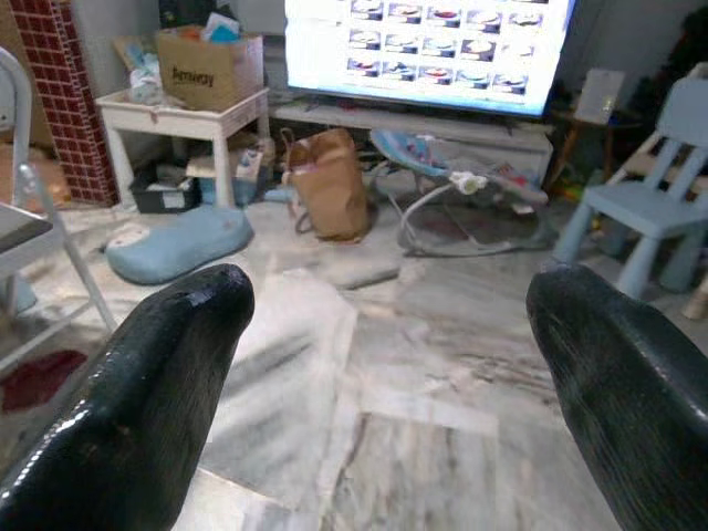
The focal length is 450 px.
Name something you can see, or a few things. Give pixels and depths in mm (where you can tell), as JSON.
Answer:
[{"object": "pale marble floor", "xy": [387, 364], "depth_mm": 1156}, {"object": "lit television screen", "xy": [426, 50]}]

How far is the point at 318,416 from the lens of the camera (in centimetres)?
101.2

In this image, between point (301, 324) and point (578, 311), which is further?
point (301, 324)

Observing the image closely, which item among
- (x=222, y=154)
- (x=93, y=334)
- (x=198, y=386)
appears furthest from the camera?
(x=222, y=154)

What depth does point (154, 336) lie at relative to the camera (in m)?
0.066

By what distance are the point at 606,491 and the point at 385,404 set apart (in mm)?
1022

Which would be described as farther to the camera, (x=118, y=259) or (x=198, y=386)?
(x=118, y=259)

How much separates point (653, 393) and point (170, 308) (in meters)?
0.073

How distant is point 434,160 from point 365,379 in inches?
38.65

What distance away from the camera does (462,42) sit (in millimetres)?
1859

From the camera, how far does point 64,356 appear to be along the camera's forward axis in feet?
3.581

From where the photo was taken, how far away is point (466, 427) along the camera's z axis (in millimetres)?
1006

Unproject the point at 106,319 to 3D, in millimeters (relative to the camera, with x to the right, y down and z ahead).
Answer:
(-570, 136, 1039)

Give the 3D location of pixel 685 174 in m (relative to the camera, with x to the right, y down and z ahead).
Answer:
(1.099, -0.285, 1.466)

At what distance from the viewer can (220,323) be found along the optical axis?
3.32 inches

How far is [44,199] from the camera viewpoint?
894 millimetres

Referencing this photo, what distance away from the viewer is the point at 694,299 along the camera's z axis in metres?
1.401

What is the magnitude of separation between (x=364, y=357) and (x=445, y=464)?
338 mm
